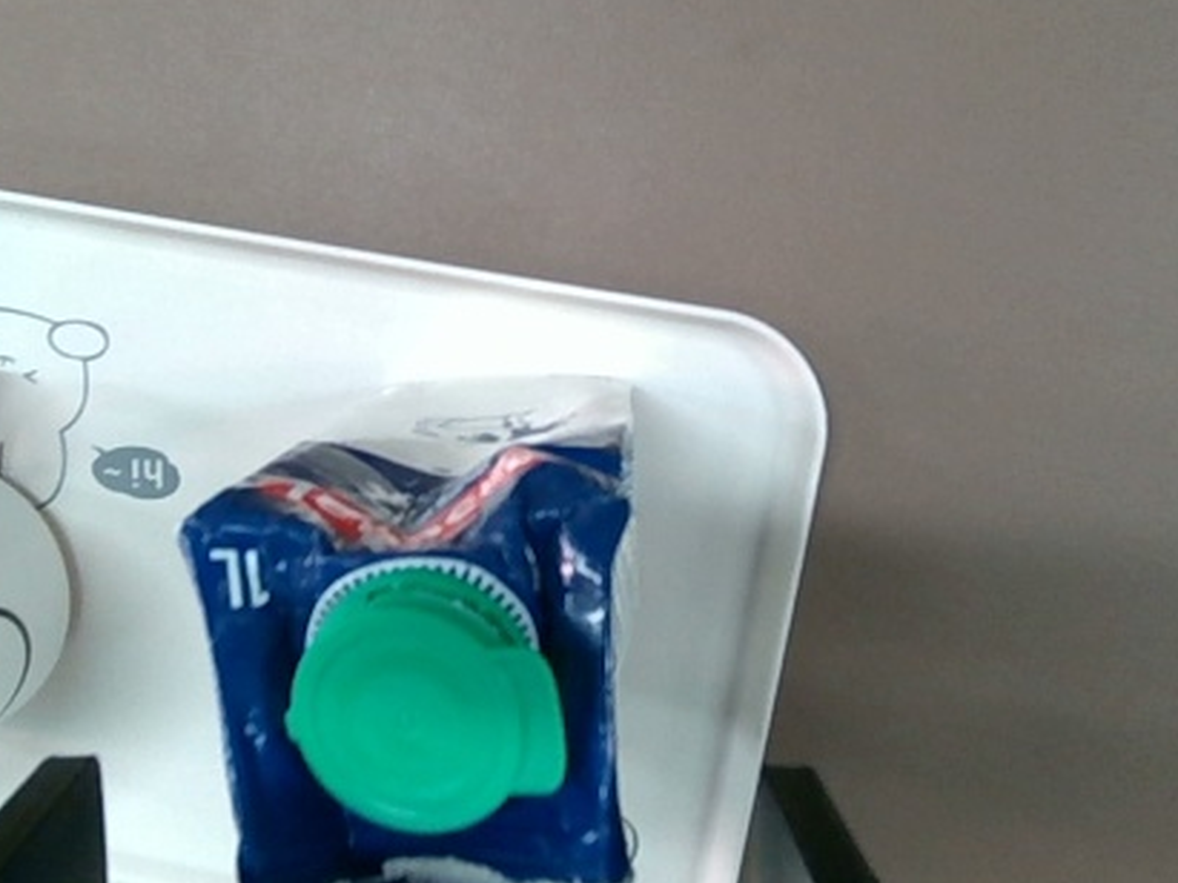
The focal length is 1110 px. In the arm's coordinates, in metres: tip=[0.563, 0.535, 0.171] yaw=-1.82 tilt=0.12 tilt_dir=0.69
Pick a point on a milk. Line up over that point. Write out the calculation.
Milk: at (422, 729)
Where the gripper would land: (441, 792)
Offset right in the picture ≈ 0.002 m
Offset up in the picture ≈ 0.019 m
Picture right, in the arm's axes = (cos(yaw), sin(yaw)) = (cos(-1.82), sin(-1.82)) = (-0.247, -0.969)
Picture up, in the arm's axes = (-sin(yaw), cos(yaw)) = (0.969, -0.247)
Move = offset right × picture right + offset up × picture up = 0.002 × (-0.247, -0.969) + 0.019 × (0.969, -0.247) = (0.018, -0.007) m
Goal = tip + move = (0.563, 0.535) + (0.018, -0.007) = (0.581, 0.528) m
Length of the move = √(0.018² + (-0.007)²) = 0.019 m
Lined up before moving (within 0.02 m)? 0.019 < 0.02, so yes
